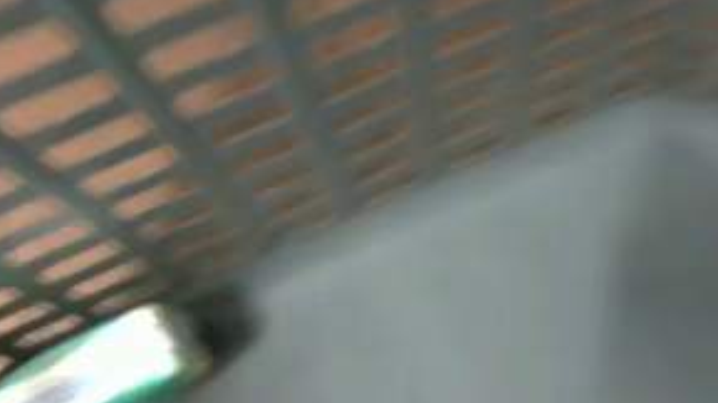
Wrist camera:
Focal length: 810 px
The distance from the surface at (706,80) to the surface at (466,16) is 15.1 centimeters.
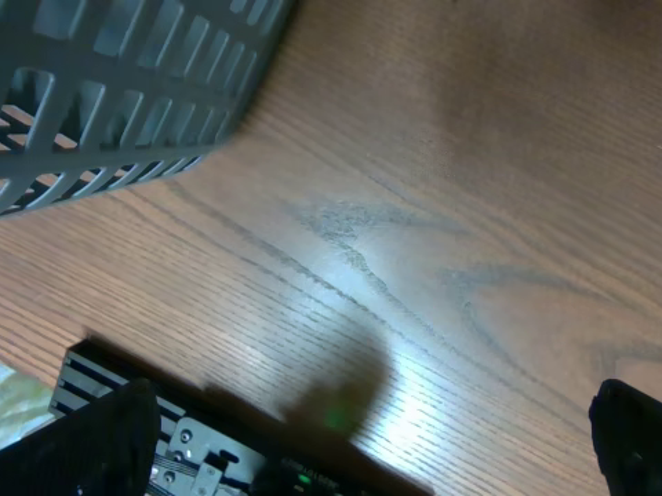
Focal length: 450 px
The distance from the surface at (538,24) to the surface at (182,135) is 22.0 centimeters.
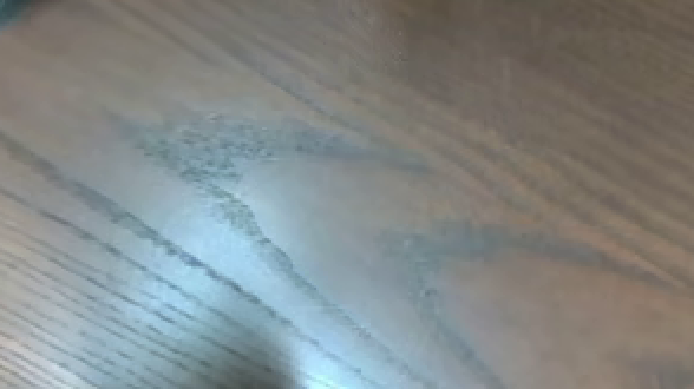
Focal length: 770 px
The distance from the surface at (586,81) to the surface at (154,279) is 18.9 centimeters.
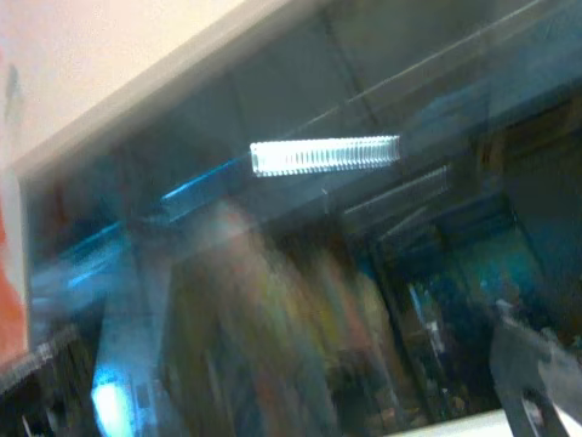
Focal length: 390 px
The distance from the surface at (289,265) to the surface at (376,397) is 75.9 centimeters.
